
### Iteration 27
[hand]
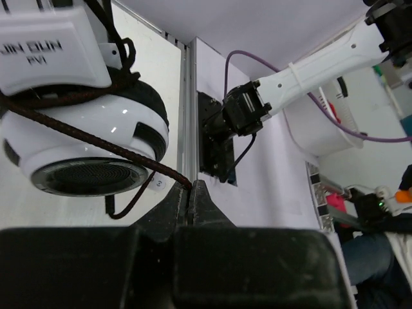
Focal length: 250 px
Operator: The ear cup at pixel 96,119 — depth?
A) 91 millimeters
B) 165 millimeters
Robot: B
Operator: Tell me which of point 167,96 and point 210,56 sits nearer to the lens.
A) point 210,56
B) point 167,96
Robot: B

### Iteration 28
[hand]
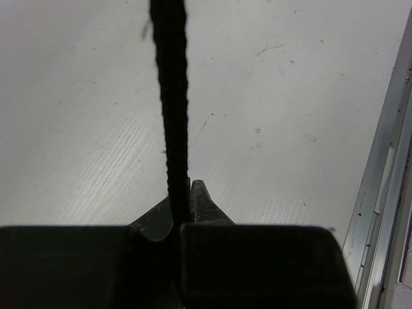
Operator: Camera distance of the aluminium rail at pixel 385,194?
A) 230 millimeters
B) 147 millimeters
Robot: A

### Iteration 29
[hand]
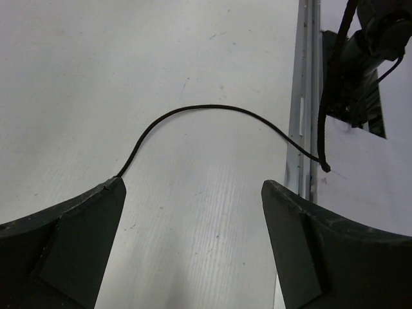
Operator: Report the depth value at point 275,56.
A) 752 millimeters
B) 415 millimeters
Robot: B
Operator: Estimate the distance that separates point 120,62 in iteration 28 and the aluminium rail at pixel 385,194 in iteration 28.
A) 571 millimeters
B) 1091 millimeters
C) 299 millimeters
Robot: C
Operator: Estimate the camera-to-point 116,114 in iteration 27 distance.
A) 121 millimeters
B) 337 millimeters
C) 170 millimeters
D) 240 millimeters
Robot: C

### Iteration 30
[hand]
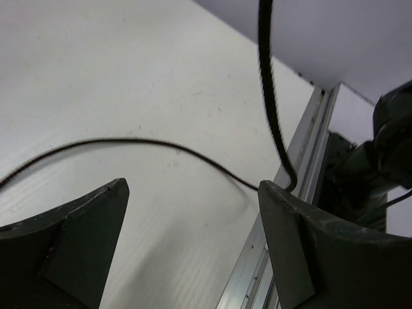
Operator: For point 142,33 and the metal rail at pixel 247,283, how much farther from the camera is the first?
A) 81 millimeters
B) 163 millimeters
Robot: B
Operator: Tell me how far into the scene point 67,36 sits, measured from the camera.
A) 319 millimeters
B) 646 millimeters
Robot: A
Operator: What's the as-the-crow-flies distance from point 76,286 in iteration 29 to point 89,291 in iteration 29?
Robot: 13 millimeters
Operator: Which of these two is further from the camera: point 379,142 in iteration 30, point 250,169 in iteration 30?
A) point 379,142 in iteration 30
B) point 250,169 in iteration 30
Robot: B
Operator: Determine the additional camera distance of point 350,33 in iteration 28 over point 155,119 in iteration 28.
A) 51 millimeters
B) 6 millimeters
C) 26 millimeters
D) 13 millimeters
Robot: A
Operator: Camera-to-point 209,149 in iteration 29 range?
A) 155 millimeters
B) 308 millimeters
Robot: B
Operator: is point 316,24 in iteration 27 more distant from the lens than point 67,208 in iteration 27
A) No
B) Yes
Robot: B
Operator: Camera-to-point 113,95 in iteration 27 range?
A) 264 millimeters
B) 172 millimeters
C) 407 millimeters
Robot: B
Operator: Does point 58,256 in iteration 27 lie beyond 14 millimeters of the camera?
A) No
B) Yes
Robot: B
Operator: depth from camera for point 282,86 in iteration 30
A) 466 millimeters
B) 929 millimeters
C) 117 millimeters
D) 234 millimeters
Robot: A
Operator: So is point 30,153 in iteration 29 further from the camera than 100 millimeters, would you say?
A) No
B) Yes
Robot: B
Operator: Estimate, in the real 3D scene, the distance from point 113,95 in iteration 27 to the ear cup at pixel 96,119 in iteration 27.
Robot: 21 millimeters
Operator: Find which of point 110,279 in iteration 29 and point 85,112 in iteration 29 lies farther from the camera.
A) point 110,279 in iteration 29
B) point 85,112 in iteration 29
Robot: B
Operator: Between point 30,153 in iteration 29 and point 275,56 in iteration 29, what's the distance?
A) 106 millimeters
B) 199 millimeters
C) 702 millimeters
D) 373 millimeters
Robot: D
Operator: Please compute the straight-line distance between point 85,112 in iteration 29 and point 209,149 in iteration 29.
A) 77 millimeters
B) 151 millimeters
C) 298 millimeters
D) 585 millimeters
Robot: B
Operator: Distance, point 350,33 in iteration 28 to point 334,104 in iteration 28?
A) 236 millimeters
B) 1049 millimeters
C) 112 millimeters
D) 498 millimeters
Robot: C
